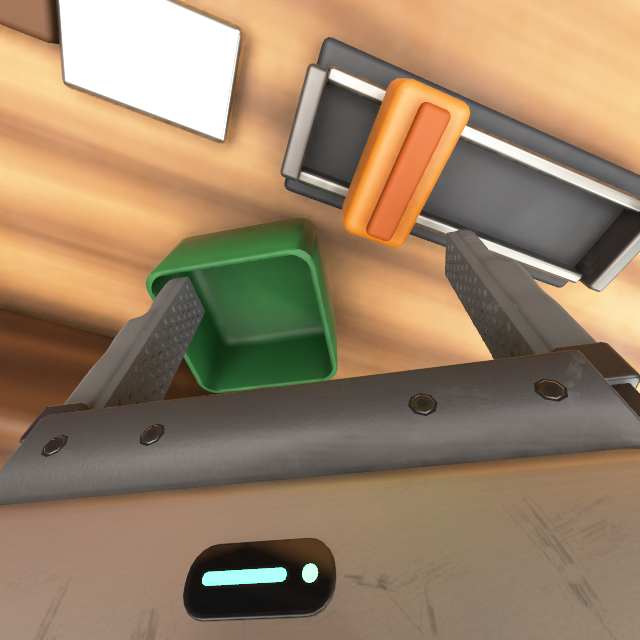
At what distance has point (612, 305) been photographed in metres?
0.208

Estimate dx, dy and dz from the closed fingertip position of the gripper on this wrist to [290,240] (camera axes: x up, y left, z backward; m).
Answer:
(0.016, 0.011, -0.001)

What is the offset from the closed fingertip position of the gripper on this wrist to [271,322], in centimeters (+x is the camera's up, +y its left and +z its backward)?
(-2.1, 2.9, -6.8)

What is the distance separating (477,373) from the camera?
0.204 ft

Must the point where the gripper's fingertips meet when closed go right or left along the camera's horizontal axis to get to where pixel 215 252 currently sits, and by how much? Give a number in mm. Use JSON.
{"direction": "left", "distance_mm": 46}

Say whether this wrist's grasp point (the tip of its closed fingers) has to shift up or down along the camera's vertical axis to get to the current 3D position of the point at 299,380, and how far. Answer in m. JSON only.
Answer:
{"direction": "down", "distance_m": 0.053}

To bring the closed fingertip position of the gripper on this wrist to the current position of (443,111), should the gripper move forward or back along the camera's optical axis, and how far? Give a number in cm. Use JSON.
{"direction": "back", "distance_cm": 4.9}

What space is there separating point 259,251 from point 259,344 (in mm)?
89

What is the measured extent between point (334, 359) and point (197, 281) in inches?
3.66

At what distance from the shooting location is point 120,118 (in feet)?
0.518

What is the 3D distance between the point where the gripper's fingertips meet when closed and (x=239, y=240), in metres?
0.044

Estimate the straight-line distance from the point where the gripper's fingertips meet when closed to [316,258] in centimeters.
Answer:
0.9

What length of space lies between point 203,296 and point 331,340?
0.086m

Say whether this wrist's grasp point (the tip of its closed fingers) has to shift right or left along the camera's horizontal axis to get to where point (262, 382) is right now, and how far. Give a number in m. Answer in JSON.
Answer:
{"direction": "left", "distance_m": 0.031}

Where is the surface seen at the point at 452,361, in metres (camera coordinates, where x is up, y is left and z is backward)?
(-0.029, -0.092, -0.238)

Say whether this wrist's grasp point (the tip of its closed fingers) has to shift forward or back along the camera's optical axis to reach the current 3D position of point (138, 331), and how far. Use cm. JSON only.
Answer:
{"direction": "back", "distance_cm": 3.1}

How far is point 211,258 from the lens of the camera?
153 mm

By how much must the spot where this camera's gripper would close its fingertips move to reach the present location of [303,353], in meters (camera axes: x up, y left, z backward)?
(-0.040, 0.008, -0.057)

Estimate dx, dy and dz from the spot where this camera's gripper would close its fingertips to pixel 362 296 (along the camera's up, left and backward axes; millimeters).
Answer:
(-5, -28, -58)

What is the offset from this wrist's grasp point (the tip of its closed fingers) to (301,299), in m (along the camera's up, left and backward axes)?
(-0.007, 0.009, -0.057)
